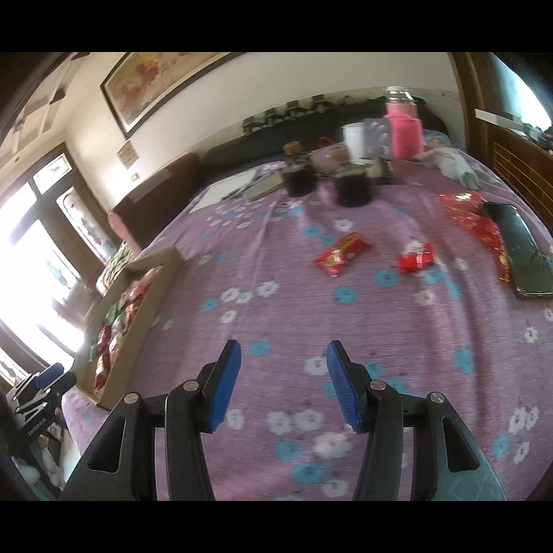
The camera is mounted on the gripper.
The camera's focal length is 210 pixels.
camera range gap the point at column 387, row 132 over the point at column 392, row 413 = 186 millimetres
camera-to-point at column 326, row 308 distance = 198 millimetres
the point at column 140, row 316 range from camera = 255 millimetres
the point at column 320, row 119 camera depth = 1039 millimetres
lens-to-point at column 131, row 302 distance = 301 millimetres
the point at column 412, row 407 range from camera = 62 millimetres
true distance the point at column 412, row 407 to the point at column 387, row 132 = 371 millimetres
